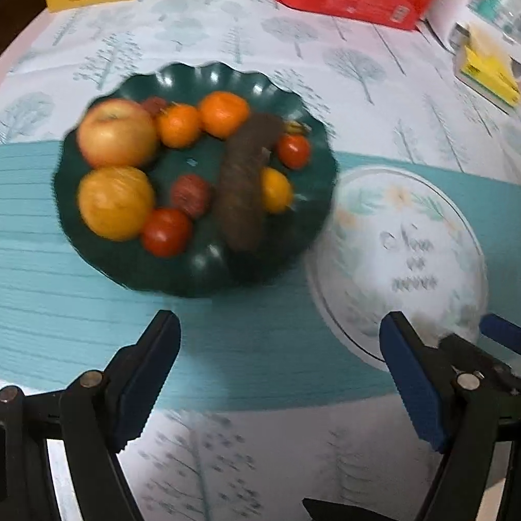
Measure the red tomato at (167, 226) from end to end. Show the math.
Real size ≈ 3.4 cm
Endpoints: (167, 208), (167, 257)
Size in pixels = 257 - 208 = 49 px
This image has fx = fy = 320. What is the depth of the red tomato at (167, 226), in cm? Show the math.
Depth = focal length · real size / size in pixels = 320 · 3.4 / 49 = 22.2 cm
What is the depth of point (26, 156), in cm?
24.0
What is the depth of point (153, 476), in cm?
16.0
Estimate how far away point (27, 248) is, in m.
0.206
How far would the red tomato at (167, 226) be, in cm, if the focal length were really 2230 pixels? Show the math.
Depth = focal length · real size / size in pixels = 2230 · 3.4 / 49 = 154.7 cm
